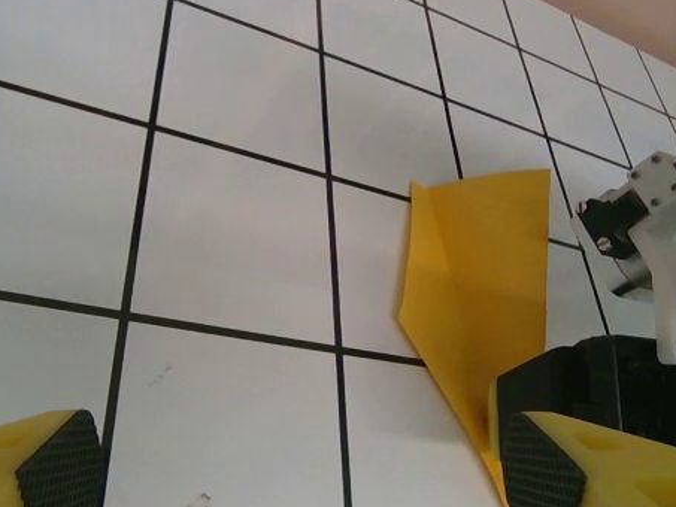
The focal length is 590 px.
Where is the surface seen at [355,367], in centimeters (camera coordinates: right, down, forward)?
(0.8, 5.3, 28.0)

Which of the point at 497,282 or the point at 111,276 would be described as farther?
the point at 497,282

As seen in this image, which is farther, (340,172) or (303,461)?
(340,172)

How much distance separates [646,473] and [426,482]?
0.212m

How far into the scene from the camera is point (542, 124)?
0.472m

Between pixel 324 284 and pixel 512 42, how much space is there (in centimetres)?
33.7

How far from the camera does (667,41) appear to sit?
2.196ft

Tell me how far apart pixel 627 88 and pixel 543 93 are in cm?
14.7

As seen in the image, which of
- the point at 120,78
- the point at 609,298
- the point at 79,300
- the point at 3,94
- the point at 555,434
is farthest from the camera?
the point at 609,298

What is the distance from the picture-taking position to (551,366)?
0.239 meters

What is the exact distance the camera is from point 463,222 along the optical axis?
0.345 meters

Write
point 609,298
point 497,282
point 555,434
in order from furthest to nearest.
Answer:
point 609,298
point 497,282
point 555,434

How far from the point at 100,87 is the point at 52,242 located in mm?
89

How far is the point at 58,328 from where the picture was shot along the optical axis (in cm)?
21.8

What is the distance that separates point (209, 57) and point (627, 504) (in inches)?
12.17

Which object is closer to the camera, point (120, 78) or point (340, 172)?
point (120, 78)

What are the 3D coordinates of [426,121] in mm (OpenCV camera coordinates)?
(59, -89, 398)

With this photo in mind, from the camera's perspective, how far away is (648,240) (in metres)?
0.231

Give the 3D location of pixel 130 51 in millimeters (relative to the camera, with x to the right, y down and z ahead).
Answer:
(-109, -106, 297)

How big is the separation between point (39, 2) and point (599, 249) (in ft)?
0.945

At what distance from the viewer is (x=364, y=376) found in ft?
0.918

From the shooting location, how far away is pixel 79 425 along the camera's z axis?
0.279 ft

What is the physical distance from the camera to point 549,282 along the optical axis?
1.261 ft
